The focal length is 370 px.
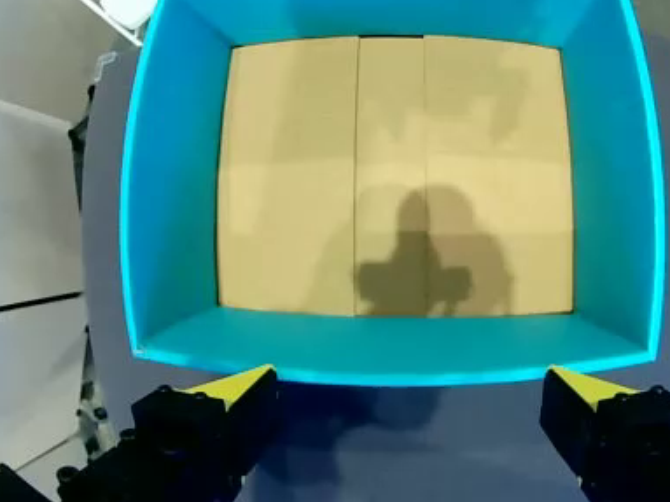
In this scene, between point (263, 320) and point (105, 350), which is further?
point (105, 350)

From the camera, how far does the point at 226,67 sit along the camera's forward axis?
356mm

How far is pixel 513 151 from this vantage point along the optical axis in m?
0.31

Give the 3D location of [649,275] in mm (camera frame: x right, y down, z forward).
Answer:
(199, 19, 174)

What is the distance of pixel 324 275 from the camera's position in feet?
1.14

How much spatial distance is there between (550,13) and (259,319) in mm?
383

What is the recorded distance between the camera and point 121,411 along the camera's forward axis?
0.43m

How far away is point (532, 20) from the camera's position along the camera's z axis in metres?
0.25

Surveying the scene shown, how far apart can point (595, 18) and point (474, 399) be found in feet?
1.23

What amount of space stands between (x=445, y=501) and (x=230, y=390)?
38.6 cm

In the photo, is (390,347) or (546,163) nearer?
(390,347)

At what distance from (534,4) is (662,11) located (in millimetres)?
1541

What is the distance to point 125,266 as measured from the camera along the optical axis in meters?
0.24

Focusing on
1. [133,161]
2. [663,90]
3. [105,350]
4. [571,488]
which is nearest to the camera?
[133,161]

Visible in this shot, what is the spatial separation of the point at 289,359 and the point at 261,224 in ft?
0.53

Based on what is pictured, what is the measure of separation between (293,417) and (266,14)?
0.40 metres

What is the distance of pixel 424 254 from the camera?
32.9 centimetres

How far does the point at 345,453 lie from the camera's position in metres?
0.36

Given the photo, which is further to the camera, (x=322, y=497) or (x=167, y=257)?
(x=322, y=497)

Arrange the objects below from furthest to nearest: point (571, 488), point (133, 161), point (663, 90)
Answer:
point (571, 488) → point (663, 90) → point (133, 161)

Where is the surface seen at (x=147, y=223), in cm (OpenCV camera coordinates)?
(-14.7, -1.9, 26.1)

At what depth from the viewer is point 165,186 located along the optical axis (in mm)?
283

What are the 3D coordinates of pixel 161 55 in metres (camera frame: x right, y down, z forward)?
(-0.150, -0.153, 0.249)
